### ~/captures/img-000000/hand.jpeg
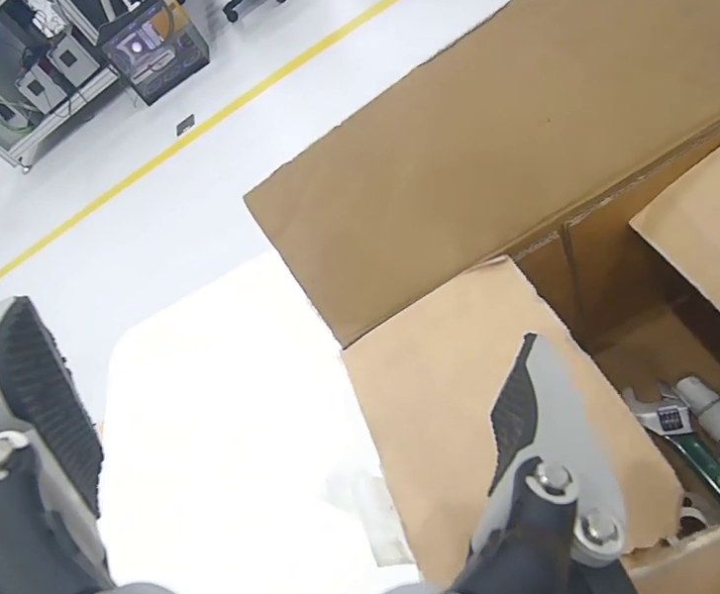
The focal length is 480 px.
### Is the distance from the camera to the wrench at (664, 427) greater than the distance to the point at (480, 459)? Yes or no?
yes

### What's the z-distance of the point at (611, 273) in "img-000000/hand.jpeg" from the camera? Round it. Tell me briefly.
Roughly 14 in.

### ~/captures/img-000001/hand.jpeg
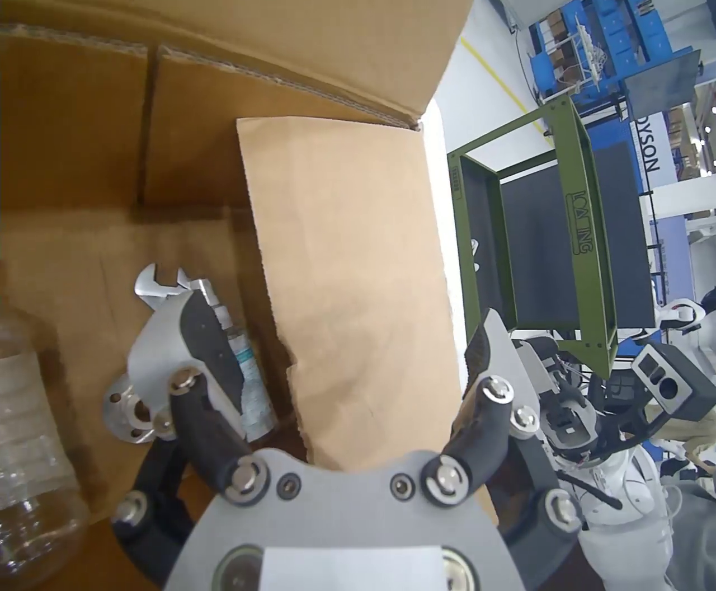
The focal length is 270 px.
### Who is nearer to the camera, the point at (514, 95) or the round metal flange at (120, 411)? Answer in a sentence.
The round metal flange at (120, 411) is the nearer one.

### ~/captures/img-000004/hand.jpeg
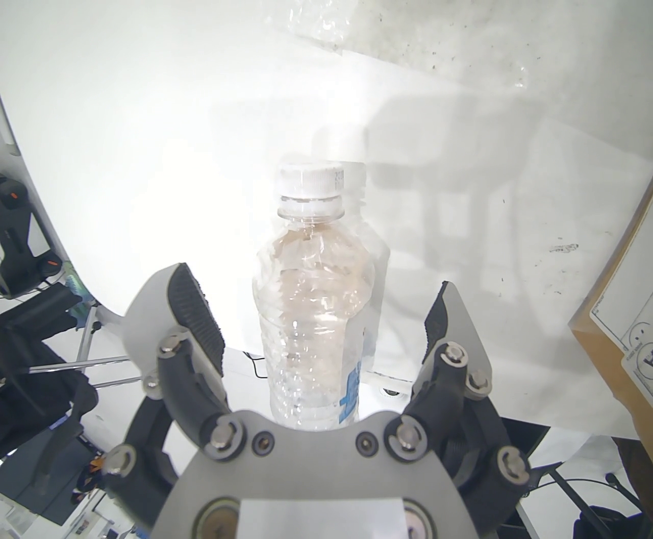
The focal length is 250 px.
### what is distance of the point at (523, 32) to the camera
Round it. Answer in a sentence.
The depth is 3 in.

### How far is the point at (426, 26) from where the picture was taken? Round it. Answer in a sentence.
I'd say 4 in.

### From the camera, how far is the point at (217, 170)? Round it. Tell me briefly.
Looks like 6 in.

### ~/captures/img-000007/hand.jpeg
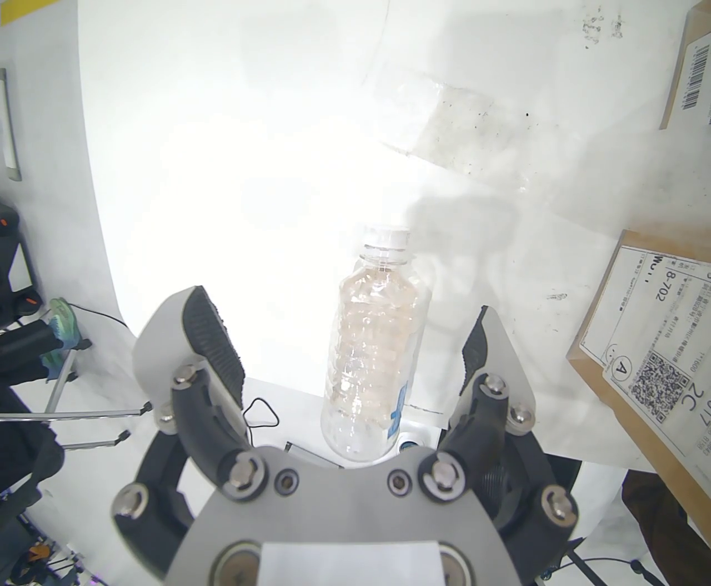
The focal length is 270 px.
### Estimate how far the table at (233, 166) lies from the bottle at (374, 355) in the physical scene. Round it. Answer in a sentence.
They're about 7 in apart.

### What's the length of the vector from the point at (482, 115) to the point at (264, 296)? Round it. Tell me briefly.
Looks like 9 in.

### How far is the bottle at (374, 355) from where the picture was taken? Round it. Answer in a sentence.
Its depth is about 7 in.

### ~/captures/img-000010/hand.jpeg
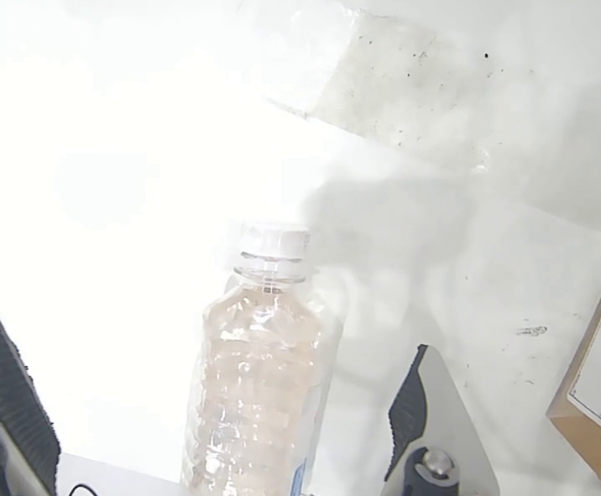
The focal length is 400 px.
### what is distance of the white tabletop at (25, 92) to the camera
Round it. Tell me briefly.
8 in from the camera.

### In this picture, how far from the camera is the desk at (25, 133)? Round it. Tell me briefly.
About 8 in.

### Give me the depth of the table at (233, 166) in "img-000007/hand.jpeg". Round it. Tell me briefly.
About 8 in from the camera.

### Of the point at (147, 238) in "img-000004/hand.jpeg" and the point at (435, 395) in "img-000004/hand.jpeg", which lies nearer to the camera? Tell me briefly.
the point at (435, 395) in "img-000004/hand.jpeg"

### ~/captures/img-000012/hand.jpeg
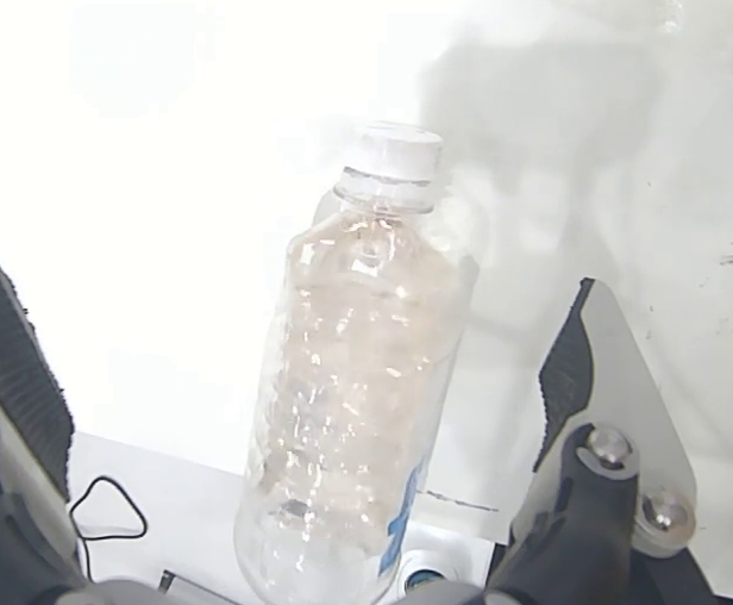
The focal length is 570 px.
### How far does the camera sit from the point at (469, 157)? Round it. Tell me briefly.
About 8 in.

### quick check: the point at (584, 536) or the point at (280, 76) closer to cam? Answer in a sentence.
The nearer one is the point at (584, 536).

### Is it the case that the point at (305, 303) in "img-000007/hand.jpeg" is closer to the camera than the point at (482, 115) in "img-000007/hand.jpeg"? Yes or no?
no

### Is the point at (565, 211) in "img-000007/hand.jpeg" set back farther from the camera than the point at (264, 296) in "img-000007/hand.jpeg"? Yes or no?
no

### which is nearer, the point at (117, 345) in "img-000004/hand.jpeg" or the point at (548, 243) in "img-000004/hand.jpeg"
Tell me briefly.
Going with the point at (548, 243) in "img-000004/hand.jpeg".

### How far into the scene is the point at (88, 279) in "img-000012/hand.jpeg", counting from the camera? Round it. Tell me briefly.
Depth: 10 in.

